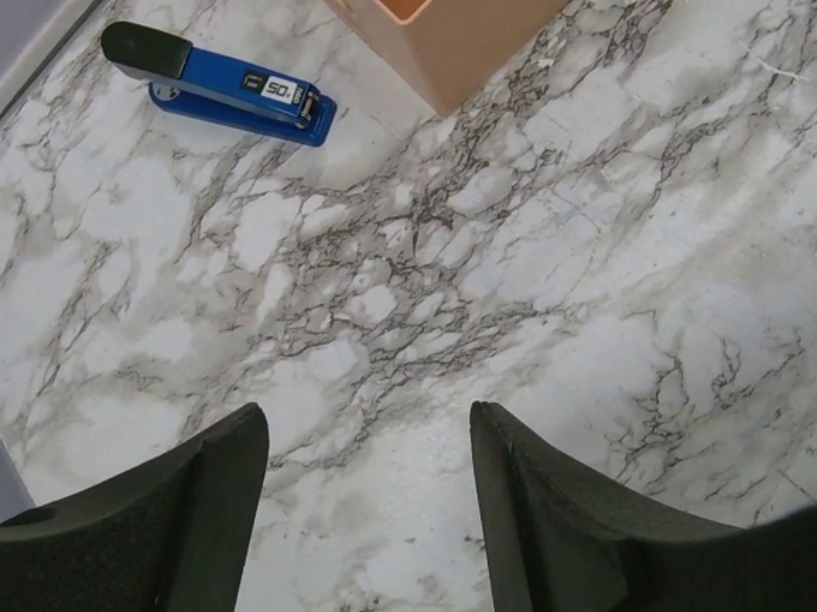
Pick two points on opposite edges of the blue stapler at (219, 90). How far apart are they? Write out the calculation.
Physical size ≈ 15.1 cm
Opposite edges: (101, 49), (328, 128)
Size in the image = sqrt((328 - 101)^2 + (128 - 49)^2) = 240 px
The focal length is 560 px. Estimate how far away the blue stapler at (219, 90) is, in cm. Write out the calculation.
Distance from the camera = focal length * physical size / size in the image = 560 * 15.1 / 240 = 35.2 cm
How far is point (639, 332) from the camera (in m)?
0.291
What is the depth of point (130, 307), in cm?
39.6
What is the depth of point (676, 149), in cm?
29.5
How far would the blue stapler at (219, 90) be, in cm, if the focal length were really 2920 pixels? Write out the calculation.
Distance from the camera = focal length * physical size / size in the image = 2920 * 15.1 / 240 = 183.7 cm
